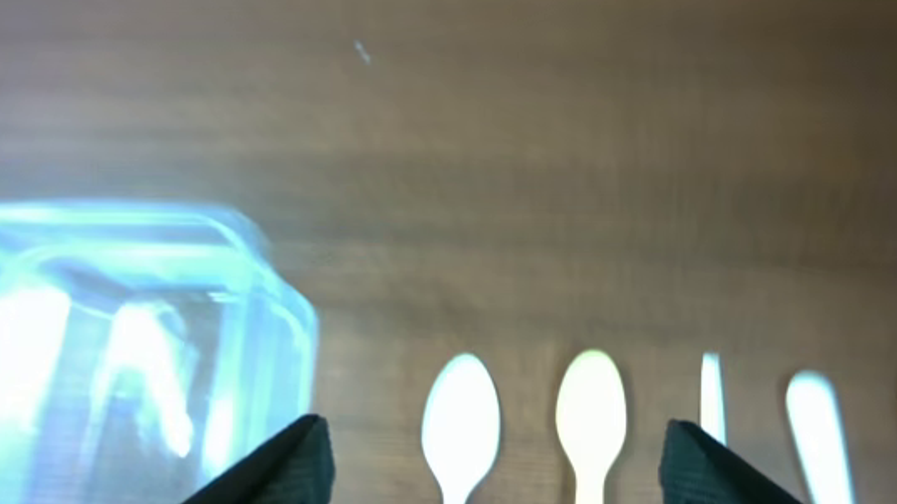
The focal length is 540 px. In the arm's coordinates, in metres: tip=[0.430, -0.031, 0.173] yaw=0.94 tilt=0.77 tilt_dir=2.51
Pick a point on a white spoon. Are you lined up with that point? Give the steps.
White spoon: pixel (461, 419)
Going straight down, the gripper lands at: (496, 438)
Gap right in the picture ≈ -0.017 m
Gap up in the picture ≈ 0.008 m
Picture right, in the arm's axes = (cos(yaw), sin(yaw)) = (cos(0.94), sin(0.94)) = (0.590, 0.808)
Picture up, in the arm's axes = (-sin(yaw), cos(yaw)) = (-0.808, 0.590)
Move = gap right * picture right + gap up * picture up = -0.017 * (0.590, 0.808) + 0.008 * (-0.808, 0.590) = (-0.016, -0.009) m
Target = tip + move = (0.430, -0.031) + (-0.016, -0.009) = (0.414, -0.040) m
Length of the move = sqrt((-0.016)^2 + (-0.009)^2) = 0.018 m
Lined up (within 0.02 m)? 0.018 < 0.02, so yes
